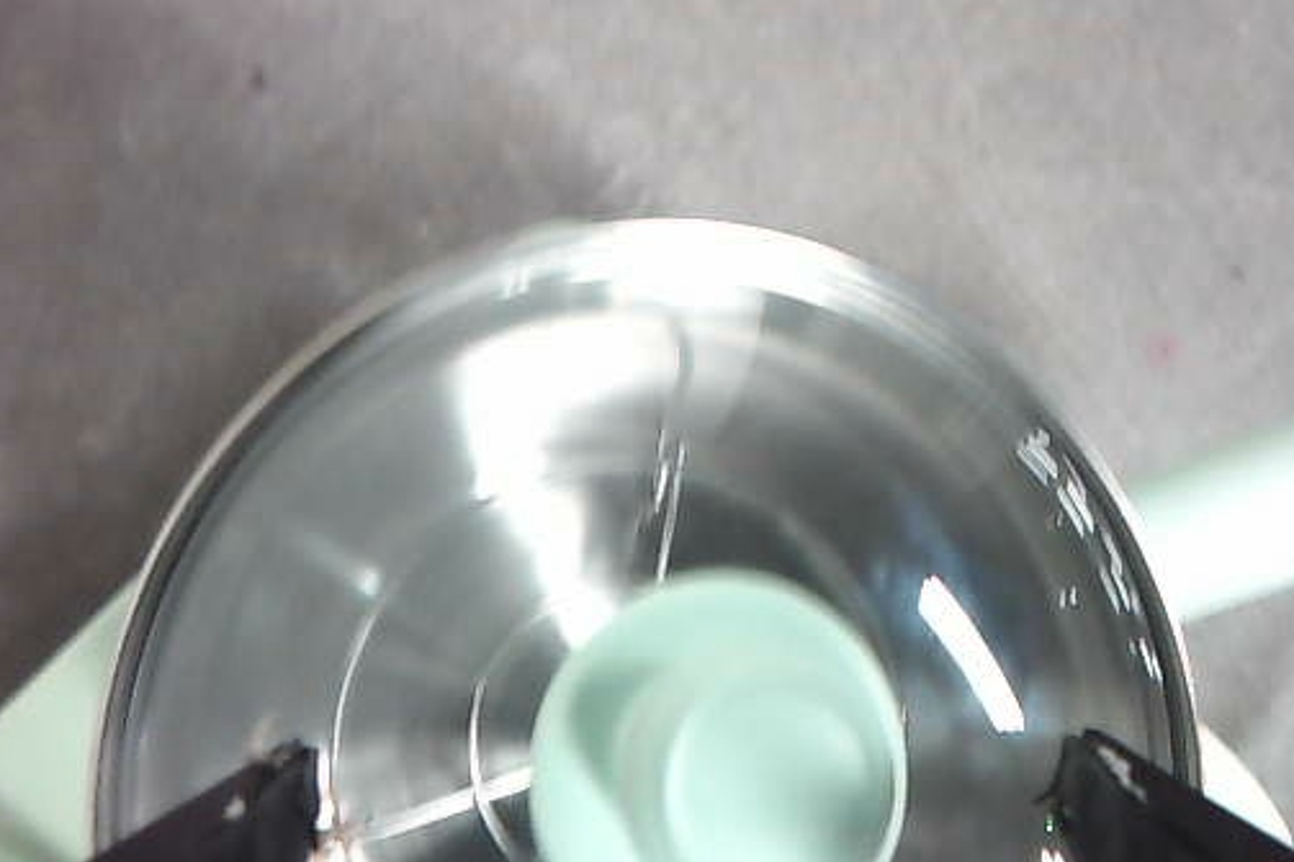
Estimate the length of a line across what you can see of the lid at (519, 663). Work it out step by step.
True size: about 15.3 cm
Edge pixels: (122, 662), (1182, 666)
Size in pixels = sqrt((1182 - 122)^2 + (666 - 662)^2) = 1060 px
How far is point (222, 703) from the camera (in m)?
0.168
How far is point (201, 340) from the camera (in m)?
0.302
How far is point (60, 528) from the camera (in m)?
0.289
